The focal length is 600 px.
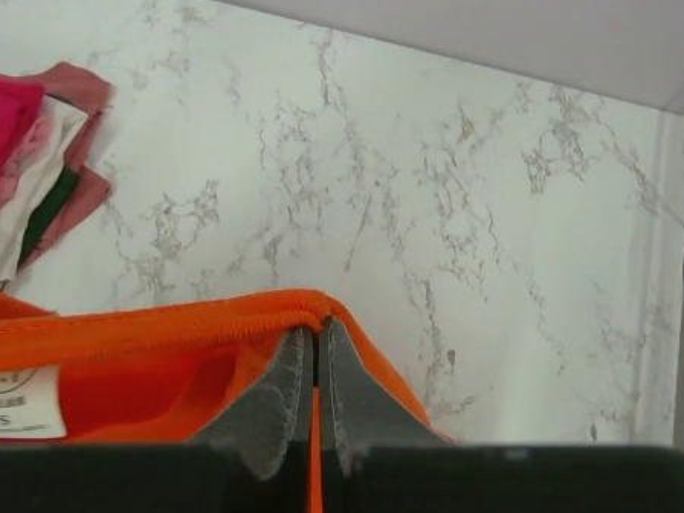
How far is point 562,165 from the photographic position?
1.945 ft

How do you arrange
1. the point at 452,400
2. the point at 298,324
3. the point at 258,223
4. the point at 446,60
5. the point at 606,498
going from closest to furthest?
1. the point at 606,498
2. the point at 298,324
3. the point at 452,400
4. the point at 258,223
5. the point at 446,60

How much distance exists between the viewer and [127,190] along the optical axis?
22.88 inches

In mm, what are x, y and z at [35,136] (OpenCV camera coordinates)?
(-280, -110, 535)

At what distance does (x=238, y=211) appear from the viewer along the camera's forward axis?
1.878 feet

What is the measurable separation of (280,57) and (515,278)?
0.34 m

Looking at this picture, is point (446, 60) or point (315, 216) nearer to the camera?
point (315, 216)

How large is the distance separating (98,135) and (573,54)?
0.48 m

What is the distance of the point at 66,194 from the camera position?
1.836ft

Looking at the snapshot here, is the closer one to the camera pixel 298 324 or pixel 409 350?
pixel 298 324

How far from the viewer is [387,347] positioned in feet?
1.71

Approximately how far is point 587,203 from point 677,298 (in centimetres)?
11.6

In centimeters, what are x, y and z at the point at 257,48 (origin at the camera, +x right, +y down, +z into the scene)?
(-9.3, -22.9, 65.1)

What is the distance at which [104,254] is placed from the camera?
55.5 cm

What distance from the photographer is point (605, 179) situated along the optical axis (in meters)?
0.59

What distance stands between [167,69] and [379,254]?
1.025ft

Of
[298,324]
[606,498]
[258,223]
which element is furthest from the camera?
[258,223]

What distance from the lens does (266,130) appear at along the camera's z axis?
0.61 m

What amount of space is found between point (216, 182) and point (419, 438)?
1.748 feet

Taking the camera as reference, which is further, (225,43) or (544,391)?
(225,43)

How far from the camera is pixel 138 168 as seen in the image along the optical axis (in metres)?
0.59

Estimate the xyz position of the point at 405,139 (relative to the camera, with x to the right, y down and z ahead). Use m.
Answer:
(0.064, -0.118, 0.605)

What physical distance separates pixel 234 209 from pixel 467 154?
0.24 metres
